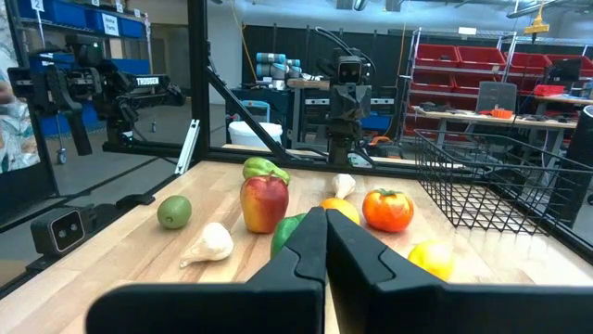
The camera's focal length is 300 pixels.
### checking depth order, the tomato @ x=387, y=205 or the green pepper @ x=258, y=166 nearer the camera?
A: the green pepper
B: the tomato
B

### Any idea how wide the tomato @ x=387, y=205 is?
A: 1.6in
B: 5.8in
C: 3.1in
C

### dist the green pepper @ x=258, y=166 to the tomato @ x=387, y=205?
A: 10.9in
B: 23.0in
A

